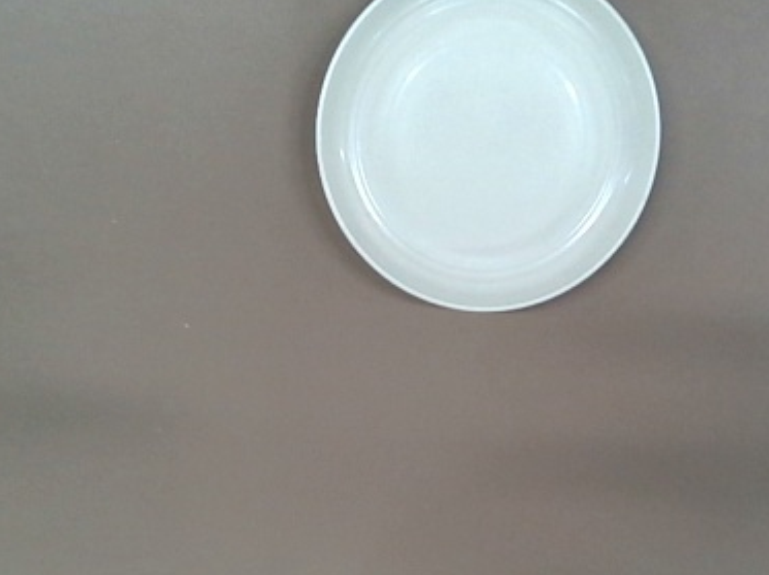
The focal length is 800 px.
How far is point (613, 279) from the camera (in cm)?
51.0
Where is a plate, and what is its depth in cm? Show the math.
Location: (487, 120)
Edge pixels: (316, 132), (658, 132)
Apparent span = 658 - 316 = 342 px
Physical span ≈ 19.9 cm
Depth = focal length * physical span / apparent span = 800 * 19.9 / 342 = 46.5 cm
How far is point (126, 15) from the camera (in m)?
0.46
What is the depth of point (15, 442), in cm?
54.3
